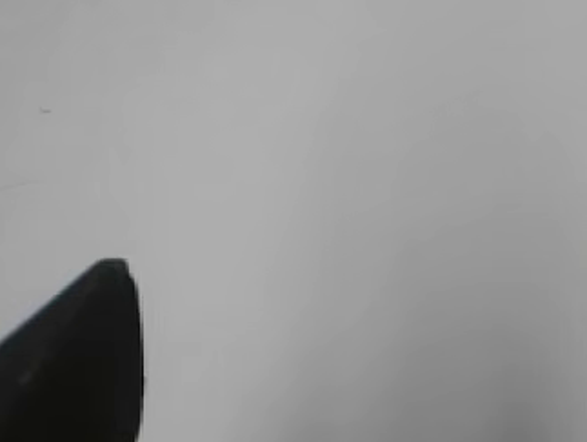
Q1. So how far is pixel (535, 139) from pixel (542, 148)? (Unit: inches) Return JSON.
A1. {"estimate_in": 0.2}

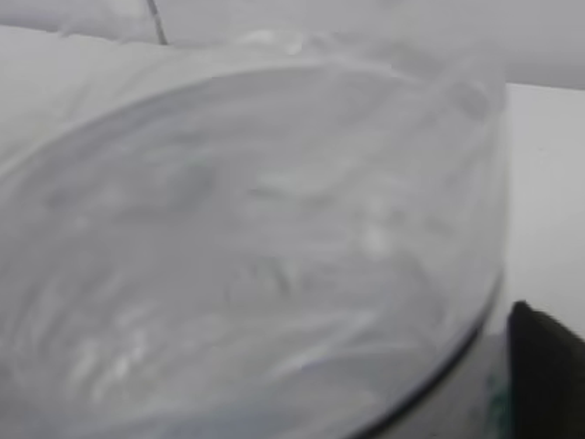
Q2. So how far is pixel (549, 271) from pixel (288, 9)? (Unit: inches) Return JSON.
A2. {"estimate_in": 9.9}

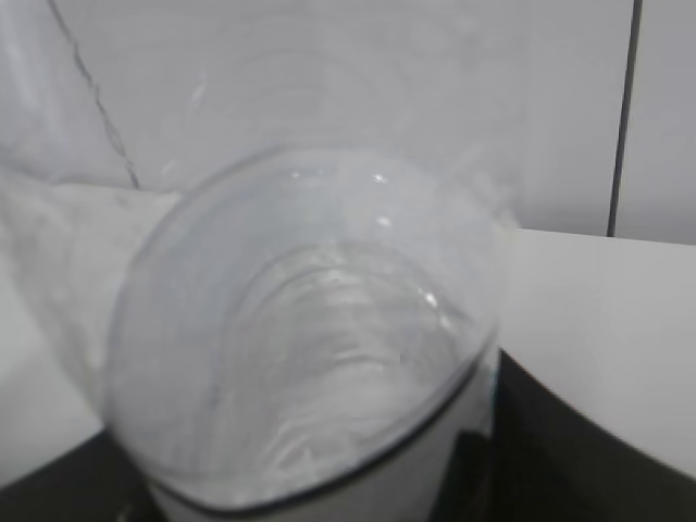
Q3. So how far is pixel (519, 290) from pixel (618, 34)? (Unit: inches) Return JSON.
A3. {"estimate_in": 5.7}

